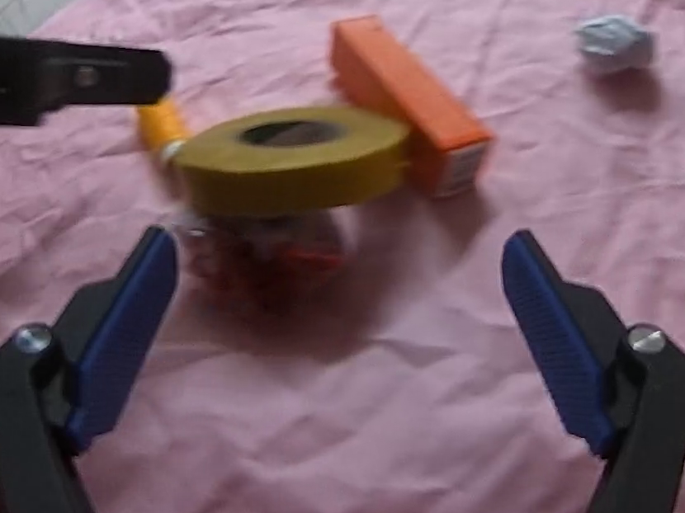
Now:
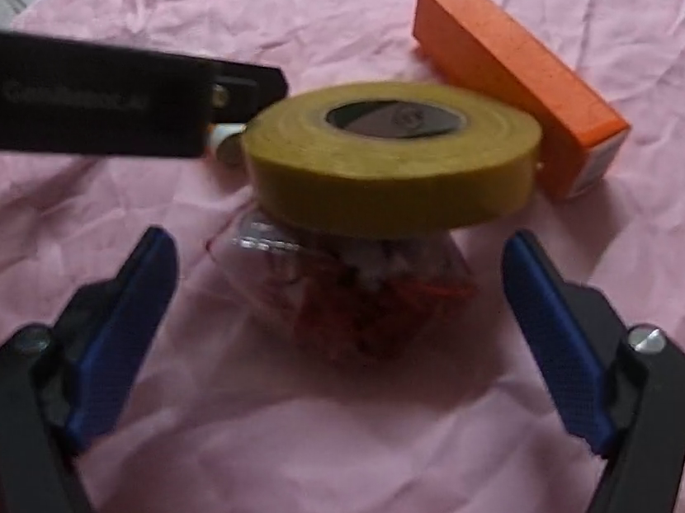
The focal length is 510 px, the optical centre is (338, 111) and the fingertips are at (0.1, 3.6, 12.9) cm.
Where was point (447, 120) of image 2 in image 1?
[335, 132]
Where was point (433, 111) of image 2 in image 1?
[326, 128]
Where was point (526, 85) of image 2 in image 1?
[408, 103]
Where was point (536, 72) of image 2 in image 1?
[418, 92]
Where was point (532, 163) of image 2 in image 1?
[393, 163]
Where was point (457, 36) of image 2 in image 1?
[358, 67]
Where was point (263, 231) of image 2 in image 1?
[193, 220]
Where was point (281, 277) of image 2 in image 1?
[202, 253]
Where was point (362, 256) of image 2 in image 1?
[254, 233]
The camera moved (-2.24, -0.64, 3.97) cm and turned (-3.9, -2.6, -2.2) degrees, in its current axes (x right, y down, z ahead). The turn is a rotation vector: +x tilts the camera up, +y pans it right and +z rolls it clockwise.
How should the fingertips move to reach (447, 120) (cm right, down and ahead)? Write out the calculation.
Match in image 1: (335, 132)
Lens distortion: small
Corrected for the turn = (335, 132) rotated by (3.9, 2.6, 2.2) degrees = (358, 98)
Shift in x = 358 - 447 = -89 px
Pixels from centre = 358 - 338 = 20 px
Depth = (focal length × move right - pixels from centre × move ahead) / shift = (510 × (-2.24) - 20 × 3.97) / (-89) = (-1142.4 - 79.4) / (-89) = -1221.8 / (-89) = 13.7 cm
Right of the camera = (x - centre x) × depth / focal length = (447 - 338) × 13.7 / 510 = 2.9 cm
Down from the camera = (y - centre y) × depth / focal length = (120 - 111) × 13.7 / 510 = 0.2 cm
From the fingertips = (right, down, depth) - fingertips = (2.9, 0.2, 13.7) - (0.1, 3.6, 12.9) = (2.8, -3.4, 0.8) cm
Between the fingers? no
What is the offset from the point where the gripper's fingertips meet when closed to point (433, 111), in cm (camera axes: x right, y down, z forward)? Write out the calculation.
Match in image 1: (326, 128)
Lens distortion: small
Corrected for the turn = (326, 128) rotated by (3.9, 2.6, 2.2) degrees = (349, 93)
Shift in x = 349 - 433 = -84 px
Pixels from centre = 349 - 338 = 11 px
Depth = (focal length × move right - pixels from centre × move ahead) / shift = (510 × (-2.24) - 11 × 3.97) / (-84) = (-1142.4 - 43.67) / (-84) = -1186.07 / (-84) = 14.1 cm
Right of the camera = (x - centre x) × depth / focal length = (433 - 338) × 14.1 / 510 = 2.6 cm
Down from the camera = (y - centre y) × depth / focal length = (111 - 111) × 14.1 / 510 = 0.0 cm
From the fingertips = (right, down, depth) - fingertips = (2.6, 0.0, 14.1) - (0.1, 3.6, 12.9) = (2.5, -3.6, 1.2) cm
Between the fingers? no
